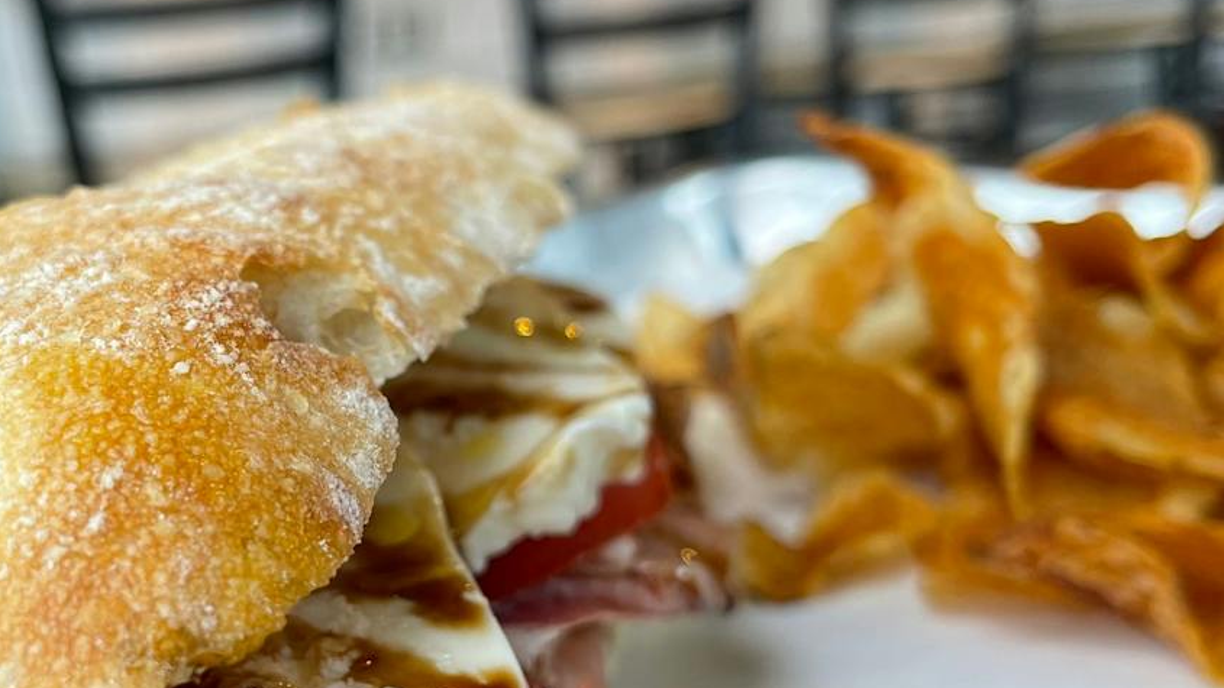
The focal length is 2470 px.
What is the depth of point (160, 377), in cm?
23.4
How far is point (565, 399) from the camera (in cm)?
30.5
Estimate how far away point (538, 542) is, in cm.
29.3
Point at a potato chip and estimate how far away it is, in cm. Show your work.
Pixel: (988, 332)
Endpoints: (959, 216), (1020, 498)
Apparent size = √((1020 - 959)² + (498 - 216)²) = 289 px
Real size ≈ 4.0 cm
Depth = focal length × real size / apparent size = 2470 × 4.0 / 289 = 34.2 cm
